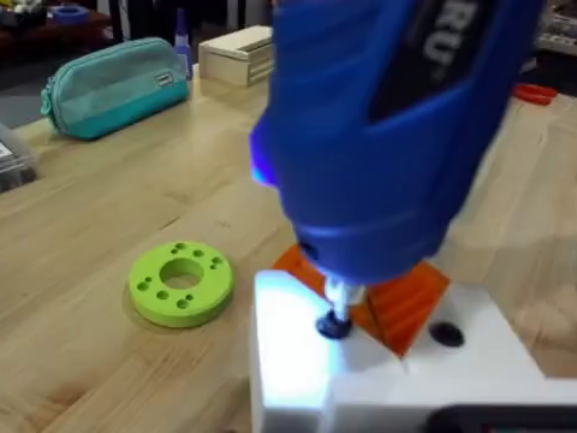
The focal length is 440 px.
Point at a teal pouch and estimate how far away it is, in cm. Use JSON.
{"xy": [113, 83], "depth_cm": 61.7}
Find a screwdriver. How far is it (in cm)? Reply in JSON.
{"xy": [396, 132], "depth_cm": 9.4}
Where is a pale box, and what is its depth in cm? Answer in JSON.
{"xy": [238, 54], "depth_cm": 75.7}
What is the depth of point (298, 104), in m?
0.104
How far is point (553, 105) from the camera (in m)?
0.759
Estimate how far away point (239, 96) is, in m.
0.746
